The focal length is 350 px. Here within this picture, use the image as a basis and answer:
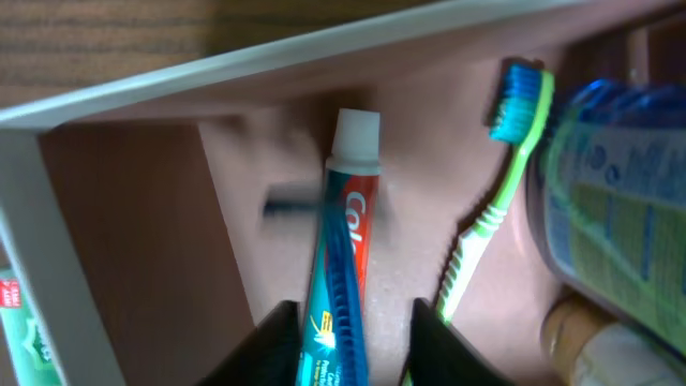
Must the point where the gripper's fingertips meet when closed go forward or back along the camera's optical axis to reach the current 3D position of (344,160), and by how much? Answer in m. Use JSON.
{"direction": "forward", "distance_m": 0.035}

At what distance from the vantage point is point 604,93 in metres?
0.12

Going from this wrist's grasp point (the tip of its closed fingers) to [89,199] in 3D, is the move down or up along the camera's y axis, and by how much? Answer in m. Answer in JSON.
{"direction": "up", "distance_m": 0.032}

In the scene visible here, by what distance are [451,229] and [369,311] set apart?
0.179ft

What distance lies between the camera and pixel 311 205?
0.15 m

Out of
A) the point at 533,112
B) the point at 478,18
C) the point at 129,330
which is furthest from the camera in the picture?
the point at 533,112

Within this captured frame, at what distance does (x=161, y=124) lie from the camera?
0.12m

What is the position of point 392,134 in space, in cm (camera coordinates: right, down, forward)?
(2.0, -2.5, 14.7)

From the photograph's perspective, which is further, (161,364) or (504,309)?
(504,309)

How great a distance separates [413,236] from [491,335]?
0.06 m

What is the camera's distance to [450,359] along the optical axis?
61 millimetres

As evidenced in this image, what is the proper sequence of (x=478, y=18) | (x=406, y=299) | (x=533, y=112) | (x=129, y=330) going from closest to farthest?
1. (x=478, y=18)
2. (x=129, y=330)
3. (x=533, y=112)
4. (x=406, y=299)

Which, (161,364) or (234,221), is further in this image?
(234,221)

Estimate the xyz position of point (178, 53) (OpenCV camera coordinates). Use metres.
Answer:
(-0.068, -0.058, 0.142)

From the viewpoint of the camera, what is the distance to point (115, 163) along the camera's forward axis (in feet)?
0.30

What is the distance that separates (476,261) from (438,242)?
0.02 m

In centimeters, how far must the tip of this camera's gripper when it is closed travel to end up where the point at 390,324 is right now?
7.9

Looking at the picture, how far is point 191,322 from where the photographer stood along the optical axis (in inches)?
4.44

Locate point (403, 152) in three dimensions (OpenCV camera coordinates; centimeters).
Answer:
(2.5, -1.7, 14.8)

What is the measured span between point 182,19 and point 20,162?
97 millimetres

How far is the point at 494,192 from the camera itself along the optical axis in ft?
0.50

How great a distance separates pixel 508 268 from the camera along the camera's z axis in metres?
0.16

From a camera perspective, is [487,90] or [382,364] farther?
[382,364]

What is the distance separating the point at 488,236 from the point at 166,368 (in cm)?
12.9

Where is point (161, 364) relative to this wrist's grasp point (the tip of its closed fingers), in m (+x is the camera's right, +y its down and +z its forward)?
(-0.049, 0.013, -0.001)

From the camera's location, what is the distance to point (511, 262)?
0.518ft

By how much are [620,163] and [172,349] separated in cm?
13.9
